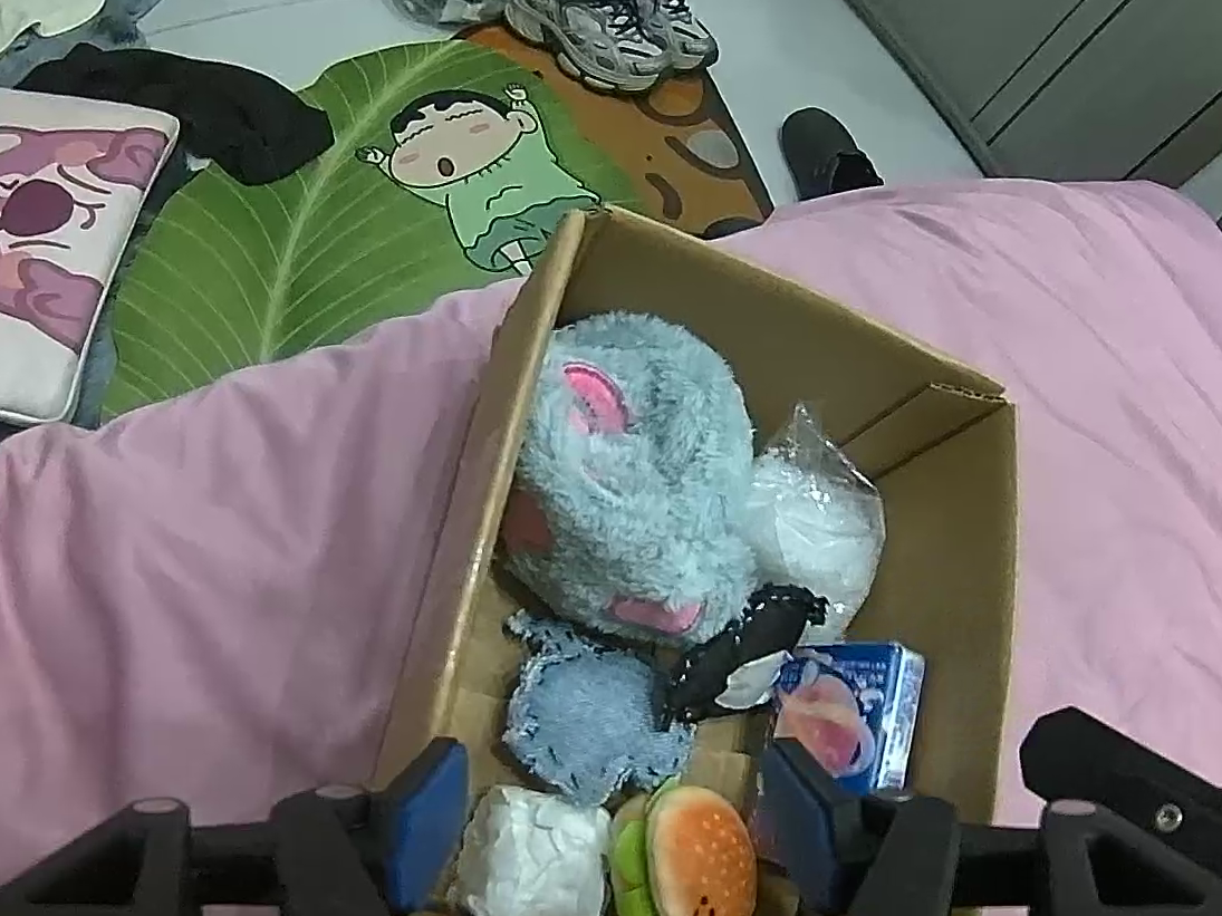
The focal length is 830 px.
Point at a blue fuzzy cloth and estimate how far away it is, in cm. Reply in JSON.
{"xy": [589, 715], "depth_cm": 23.8}
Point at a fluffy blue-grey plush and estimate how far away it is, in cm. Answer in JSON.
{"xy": [629, 483], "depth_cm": 22.5}
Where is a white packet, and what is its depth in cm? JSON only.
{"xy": [530, 855], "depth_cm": 22.2}
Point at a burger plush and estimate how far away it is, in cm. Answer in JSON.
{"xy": [689, 869], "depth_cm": 22.3}
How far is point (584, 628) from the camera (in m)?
0.256
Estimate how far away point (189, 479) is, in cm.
24.0
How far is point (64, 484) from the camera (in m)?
0.225
